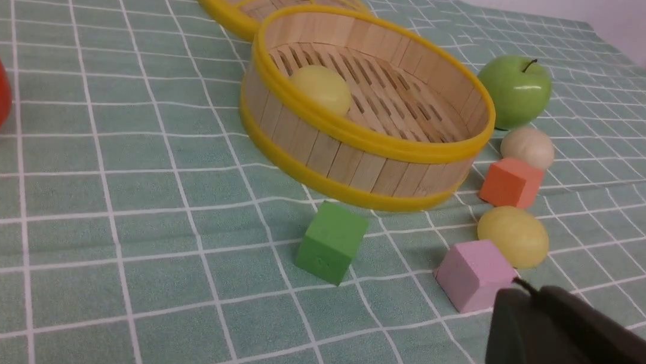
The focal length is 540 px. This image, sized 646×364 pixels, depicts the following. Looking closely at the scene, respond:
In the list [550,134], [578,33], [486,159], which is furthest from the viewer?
[578,33]

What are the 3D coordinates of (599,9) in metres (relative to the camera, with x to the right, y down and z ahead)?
(0.552, -0.345, 1.096)

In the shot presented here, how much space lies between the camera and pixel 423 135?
19.01 inches

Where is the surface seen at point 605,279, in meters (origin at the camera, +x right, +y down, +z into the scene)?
(0.237, 0.082, 0.455)

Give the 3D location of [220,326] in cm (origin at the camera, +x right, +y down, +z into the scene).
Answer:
(-5.7, 8.1, 30.0)

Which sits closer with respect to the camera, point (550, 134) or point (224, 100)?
point (224, 100)

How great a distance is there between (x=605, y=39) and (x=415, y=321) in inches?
41.72

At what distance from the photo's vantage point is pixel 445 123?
1.679ft

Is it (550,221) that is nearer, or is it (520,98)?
(550,221)

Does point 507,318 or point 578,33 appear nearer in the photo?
point 507,318

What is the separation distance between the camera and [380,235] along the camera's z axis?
15.86 inches

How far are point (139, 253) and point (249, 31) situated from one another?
30.8 centimetres

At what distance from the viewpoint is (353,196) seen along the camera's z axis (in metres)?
0.415

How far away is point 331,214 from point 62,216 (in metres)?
0.163

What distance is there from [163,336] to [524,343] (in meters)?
0.233

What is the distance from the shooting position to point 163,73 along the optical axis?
0.467 meters

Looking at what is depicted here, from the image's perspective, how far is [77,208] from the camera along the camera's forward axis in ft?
1.078

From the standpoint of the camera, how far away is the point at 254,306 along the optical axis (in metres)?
0.317

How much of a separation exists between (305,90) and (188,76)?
12.6 centimetres

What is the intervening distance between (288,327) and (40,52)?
0.303 meters

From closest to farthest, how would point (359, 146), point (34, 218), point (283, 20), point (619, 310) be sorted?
point (34, 218)
point (359, 146)
point (619, 310)
point (283, 20)

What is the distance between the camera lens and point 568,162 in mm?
601

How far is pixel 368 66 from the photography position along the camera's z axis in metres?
0.549
